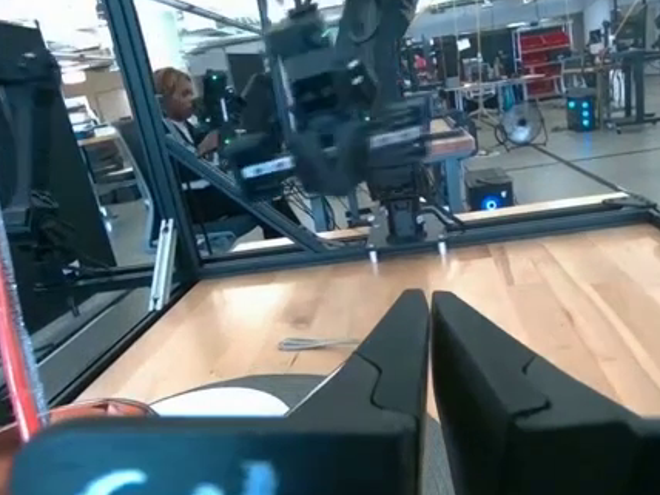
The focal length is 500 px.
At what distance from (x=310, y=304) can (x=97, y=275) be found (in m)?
0.471

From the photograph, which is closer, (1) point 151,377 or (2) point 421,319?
(2) point 421,319

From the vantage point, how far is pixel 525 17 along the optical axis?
4.157m

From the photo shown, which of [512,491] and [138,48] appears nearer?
[512,491]

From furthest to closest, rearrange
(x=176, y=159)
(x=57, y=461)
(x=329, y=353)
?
(x=176, y=159) > (x=329, y=353) > (x=57, y=461)

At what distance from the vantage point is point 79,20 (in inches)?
148.30

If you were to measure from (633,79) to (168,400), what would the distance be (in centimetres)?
500.1

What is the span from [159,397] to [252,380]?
96 mm

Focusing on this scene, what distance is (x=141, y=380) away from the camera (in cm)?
58.2

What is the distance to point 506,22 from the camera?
418.1 centimetres

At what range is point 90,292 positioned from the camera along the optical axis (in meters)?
0.931

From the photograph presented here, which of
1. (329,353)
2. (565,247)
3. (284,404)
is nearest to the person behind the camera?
(284,404)

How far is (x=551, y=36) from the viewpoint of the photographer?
418.8cm

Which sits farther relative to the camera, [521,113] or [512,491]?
[521,113]

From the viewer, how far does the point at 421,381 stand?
0.068 m

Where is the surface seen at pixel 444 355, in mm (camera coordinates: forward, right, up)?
(92, 21, -20)

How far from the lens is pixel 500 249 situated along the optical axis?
74.4 centimetres

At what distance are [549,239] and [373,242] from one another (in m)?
0.274

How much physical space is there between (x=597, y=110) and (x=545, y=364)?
5.064 metres

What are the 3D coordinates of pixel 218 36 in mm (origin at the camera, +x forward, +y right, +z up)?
(4057, -882, 1689)

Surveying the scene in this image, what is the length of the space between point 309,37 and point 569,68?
4578 mm

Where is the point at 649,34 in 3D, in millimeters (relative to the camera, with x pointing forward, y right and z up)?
(4103, 2829, 1885)

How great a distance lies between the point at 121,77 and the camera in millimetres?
764
